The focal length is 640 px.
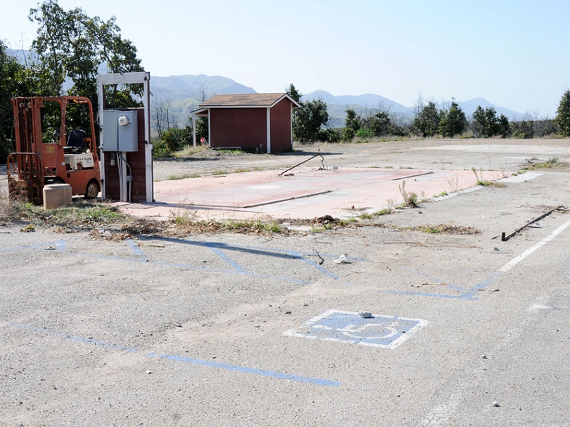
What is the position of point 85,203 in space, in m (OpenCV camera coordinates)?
(-4.55, -0.22, 14.61)

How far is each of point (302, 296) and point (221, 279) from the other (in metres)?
1.24

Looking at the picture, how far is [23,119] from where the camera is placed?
14628 millimetres

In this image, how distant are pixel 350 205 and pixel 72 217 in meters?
6.34

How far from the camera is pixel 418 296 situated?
7.17 metres

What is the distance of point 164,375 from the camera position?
4829mm

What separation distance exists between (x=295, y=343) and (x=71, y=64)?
32.6 meters

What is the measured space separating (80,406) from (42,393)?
1.27 ft

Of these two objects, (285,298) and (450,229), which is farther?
(450,229)

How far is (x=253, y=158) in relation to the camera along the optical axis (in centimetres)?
3869

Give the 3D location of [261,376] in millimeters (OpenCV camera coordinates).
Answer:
(-179, 1222, 4821)

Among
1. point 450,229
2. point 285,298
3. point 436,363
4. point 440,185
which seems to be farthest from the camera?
point 440,185

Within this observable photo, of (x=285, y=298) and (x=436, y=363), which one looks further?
(x=285, y=298)

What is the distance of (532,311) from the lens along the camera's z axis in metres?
6.48

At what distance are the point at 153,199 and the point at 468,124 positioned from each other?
57.8 metres

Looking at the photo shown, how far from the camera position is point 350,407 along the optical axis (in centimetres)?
428

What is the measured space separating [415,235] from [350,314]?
5007mm

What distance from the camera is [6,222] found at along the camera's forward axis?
12.4m

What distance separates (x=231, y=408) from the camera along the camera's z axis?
14.0 feet

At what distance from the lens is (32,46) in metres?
35.4

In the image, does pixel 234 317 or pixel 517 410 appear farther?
pixel 234 317

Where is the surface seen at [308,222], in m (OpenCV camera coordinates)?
(0.44, 0.17, 12.27)

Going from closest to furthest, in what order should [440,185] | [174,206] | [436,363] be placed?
[436,363] → [174,206] → [440,185]
